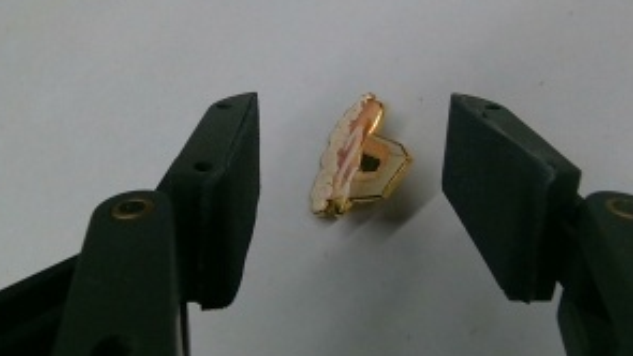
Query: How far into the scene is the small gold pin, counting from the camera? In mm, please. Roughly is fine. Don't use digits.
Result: One hundred twenty-nine millimetres
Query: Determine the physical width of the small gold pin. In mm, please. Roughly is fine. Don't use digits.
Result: Twenty-nine millimetres
